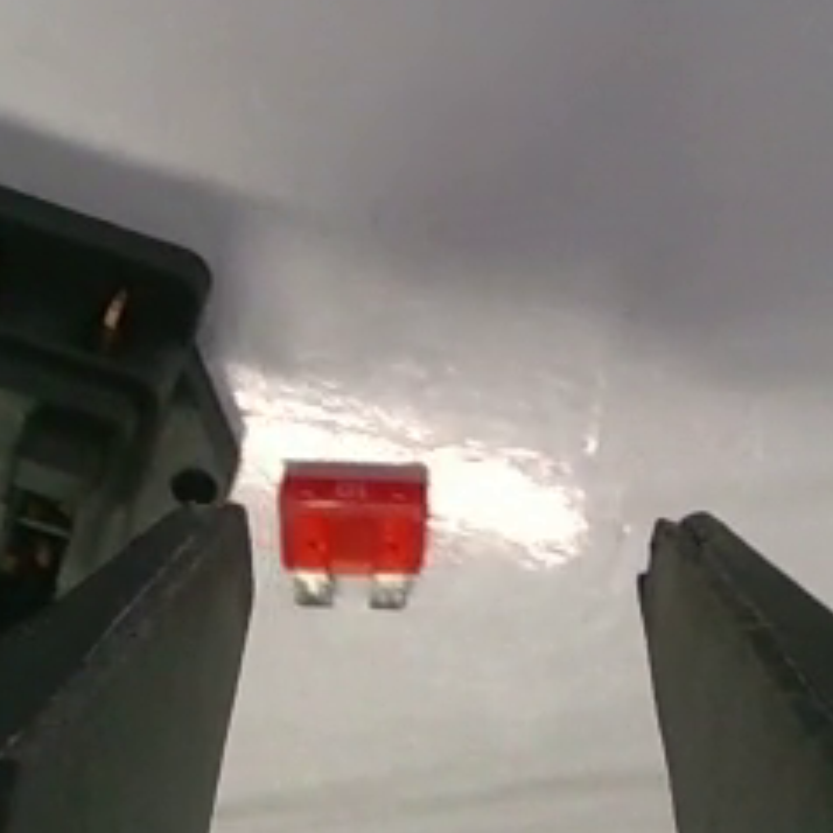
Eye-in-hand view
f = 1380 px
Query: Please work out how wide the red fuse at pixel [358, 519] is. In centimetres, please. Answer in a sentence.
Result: From the image, the width of the red fuse at pixel [358, 519] is estimated at 1.8 centimeters.
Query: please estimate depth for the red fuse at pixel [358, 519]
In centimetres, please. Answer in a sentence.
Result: The distance between the camera and the red fuse at pixel [358, 519] comes out to 17.5 centimeters.
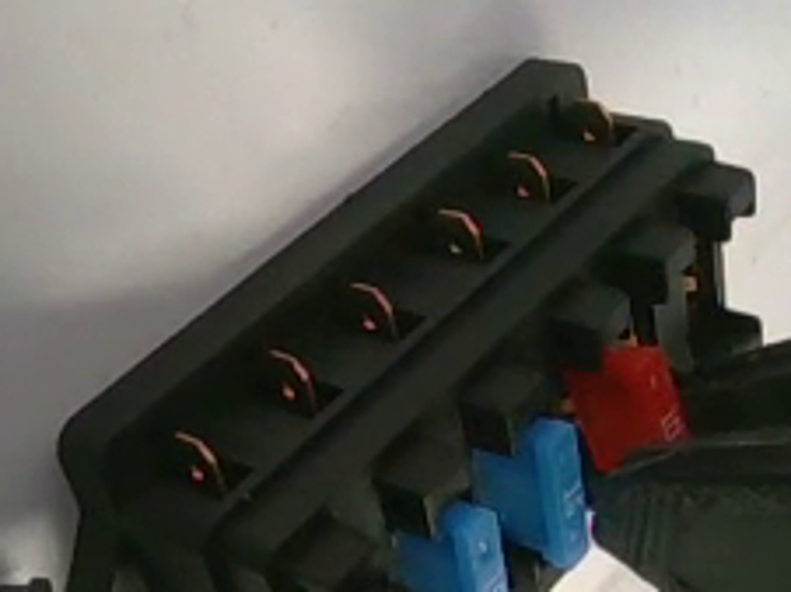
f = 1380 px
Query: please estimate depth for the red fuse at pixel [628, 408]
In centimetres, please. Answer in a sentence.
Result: The distance between the camera and the red fuse at pixel [628, 408] comes out to 15.6 centimeters.
